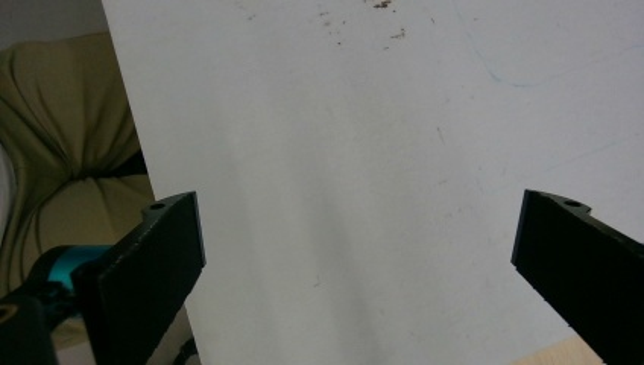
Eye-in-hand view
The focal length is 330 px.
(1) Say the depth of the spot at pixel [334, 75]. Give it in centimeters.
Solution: Somewhere near 28.4 cm.
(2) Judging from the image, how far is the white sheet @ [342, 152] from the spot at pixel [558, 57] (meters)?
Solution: Best guess: 0.212 m.
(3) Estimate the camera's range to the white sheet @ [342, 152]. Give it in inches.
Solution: The white sheet @ [342, 152] sits about 10.7 in away.
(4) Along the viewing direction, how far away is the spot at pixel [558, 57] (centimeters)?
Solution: 28.9 cm, roughly.
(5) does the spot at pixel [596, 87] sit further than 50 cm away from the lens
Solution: no
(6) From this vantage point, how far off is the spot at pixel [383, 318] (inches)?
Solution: Looks like 9.7 in.
